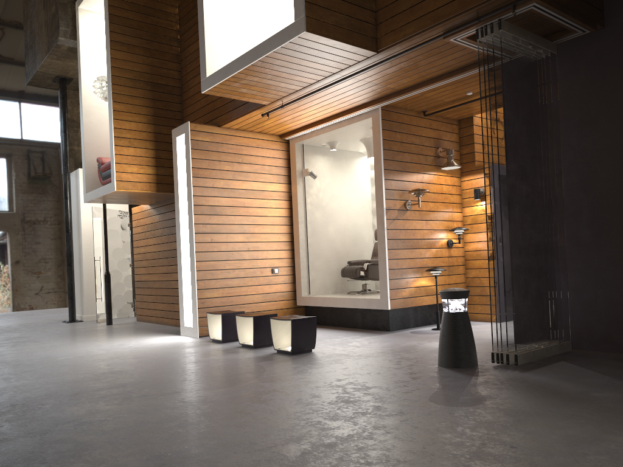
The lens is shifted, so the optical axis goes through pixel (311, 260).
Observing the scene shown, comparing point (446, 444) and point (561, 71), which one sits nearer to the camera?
point (446, 444)

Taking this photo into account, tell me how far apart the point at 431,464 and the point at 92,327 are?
869cm

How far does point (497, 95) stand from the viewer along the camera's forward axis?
4.68m

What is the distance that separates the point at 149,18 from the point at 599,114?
22.3 feet

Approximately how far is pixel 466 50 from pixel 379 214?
240cm

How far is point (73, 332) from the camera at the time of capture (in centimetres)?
909

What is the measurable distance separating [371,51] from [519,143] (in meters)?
1.75

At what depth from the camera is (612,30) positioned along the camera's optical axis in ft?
16.4

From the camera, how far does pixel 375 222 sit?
9582mm

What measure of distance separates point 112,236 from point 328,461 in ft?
31.8

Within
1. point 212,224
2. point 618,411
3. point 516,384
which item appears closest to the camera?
point 618,411

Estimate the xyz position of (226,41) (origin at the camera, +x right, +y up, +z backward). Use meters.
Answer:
(-1.02, 2.63, -6.48)

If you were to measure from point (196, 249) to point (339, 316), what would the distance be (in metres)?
2.35

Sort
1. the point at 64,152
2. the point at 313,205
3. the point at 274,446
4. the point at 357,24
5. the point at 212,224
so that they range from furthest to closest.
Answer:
the point at 64,152, the point at 313,205, the point at 212,224, the point at 357,24, the point at 274,446

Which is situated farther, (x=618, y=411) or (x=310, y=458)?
(x=618, y=411)

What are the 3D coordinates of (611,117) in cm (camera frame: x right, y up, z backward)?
(281, 134, -504)

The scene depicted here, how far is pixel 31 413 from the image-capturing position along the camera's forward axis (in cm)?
382

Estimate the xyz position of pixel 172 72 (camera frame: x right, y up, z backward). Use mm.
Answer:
(-2271, 3069, -8802)

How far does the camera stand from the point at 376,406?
3.59 metres

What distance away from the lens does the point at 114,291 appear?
11.2m

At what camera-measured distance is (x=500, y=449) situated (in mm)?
2678

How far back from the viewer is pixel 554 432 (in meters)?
2.91

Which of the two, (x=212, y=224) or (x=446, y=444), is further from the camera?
(x=212, y=224)
